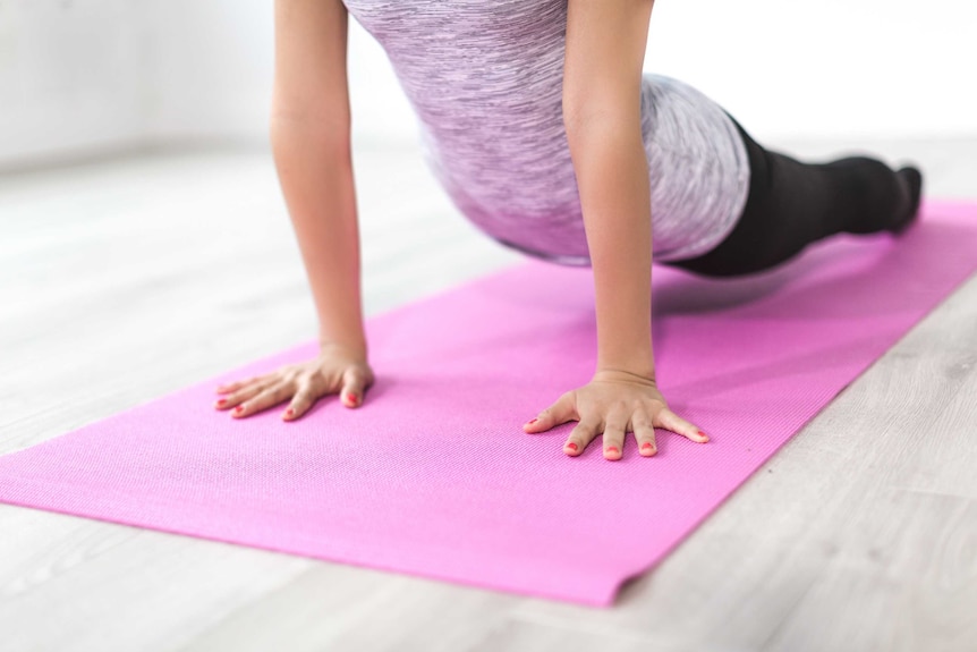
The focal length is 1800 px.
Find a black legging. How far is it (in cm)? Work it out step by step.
Pixel: (805, 209)
Edge pixels: (662, 261), (914, 172)
Size in the image = √((914 − 662)² + (261 − 172)²) = 267 px
Actual size ≈ 44.0 cm
Depth = focal length × actual size / size in the image = 1800 × 44.0 / 267 = 296.6 cm
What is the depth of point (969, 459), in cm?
218.4
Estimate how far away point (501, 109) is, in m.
2.588
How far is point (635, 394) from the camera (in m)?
2.333
